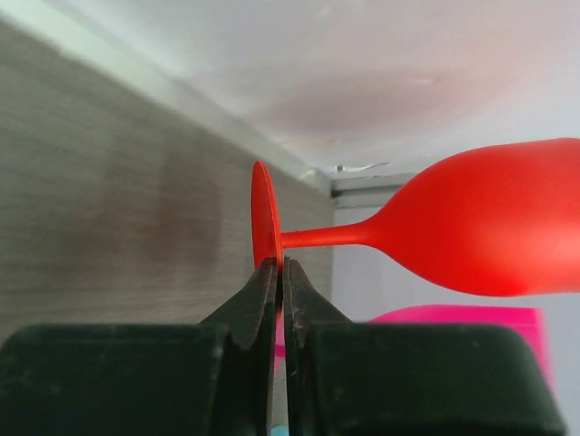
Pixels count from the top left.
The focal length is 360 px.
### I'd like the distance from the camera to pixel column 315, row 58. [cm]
The camera is 19.8 centimetres from pixel column 315, row 58.

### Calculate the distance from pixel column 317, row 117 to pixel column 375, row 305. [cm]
The distance is about 24.2 centimetres.

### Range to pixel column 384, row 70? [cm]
About 20.8 centimetres from the camera.

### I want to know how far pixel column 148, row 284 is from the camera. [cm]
About 17.7 centimetres.

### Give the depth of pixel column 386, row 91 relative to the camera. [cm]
Depth: 23.1 centimetres.

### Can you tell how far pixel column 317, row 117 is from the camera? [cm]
About 27.1 centimetres from the camera.

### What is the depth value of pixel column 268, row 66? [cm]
The camera is 20.7 centimetres from pixel column 268, row 66.

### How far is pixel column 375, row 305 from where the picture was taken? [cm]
That's 41.8 centimetres.

